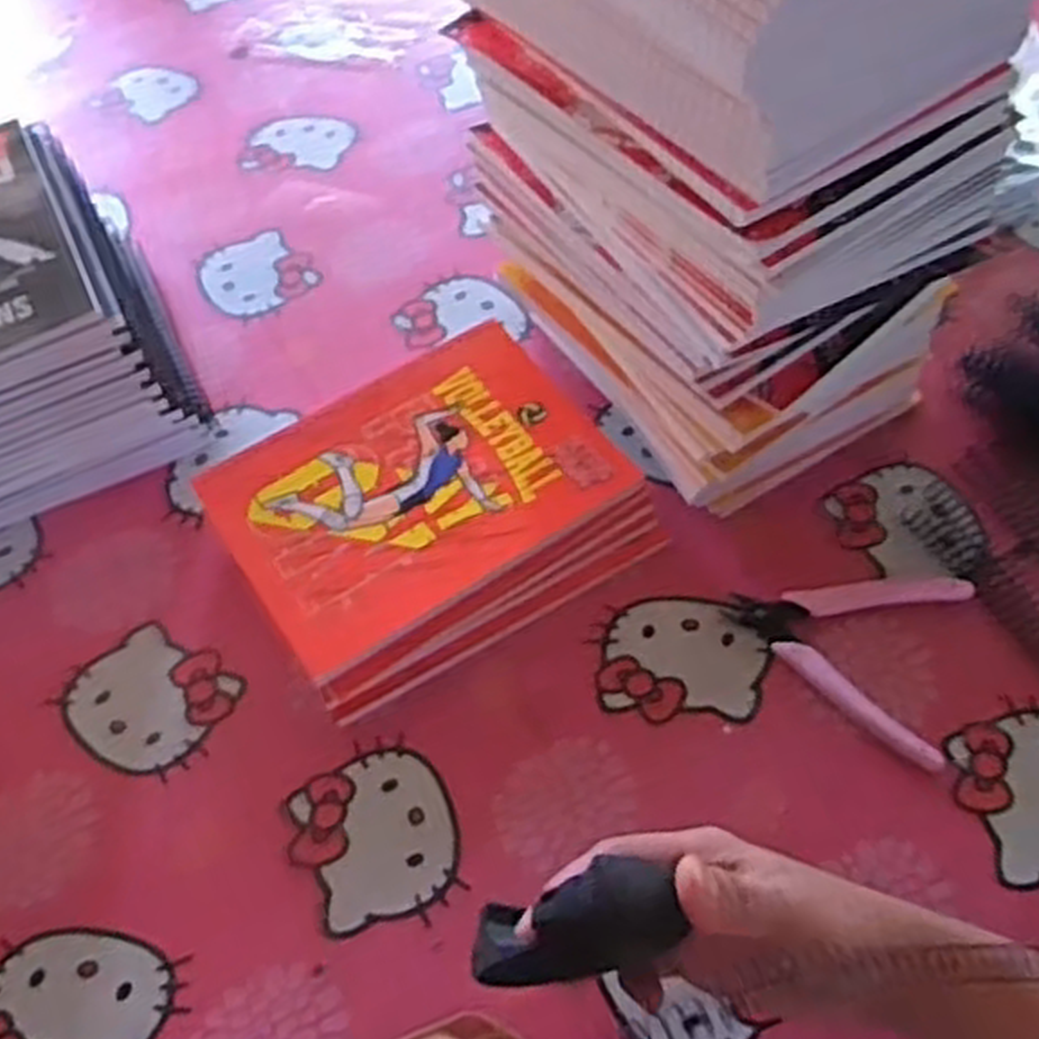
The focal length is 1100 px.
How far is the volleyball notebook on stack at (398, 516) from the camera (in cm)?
59.5
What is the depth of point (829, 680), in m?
0.549
